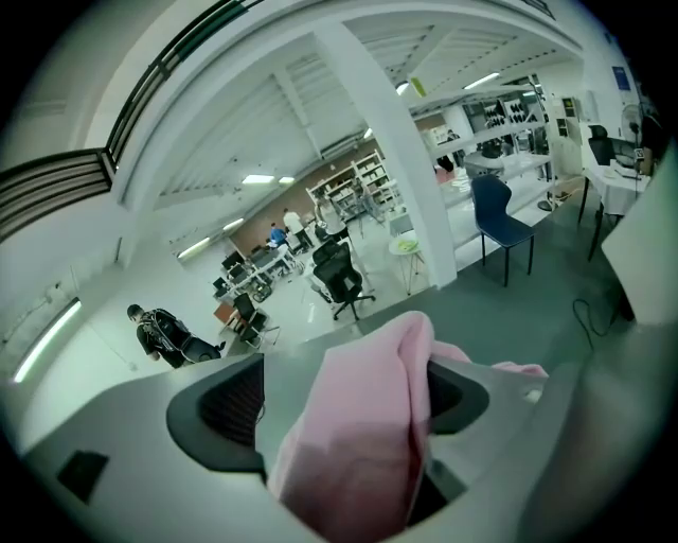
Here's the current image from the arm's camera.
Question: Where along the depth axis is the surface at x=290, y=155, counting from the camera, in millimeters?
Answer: 3570

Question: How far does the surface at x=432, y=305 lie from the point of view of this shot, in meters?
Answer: 1.405

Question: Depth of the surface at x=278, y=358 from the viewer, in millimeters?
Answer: 2006

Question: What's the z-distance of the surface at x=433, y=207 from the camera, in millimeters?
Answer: 1071

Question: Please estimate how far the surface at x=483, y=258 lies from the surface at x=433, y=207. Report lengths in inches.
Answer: 29.9

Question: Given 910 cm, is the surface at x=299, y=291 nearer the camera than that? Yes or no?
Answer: Yes

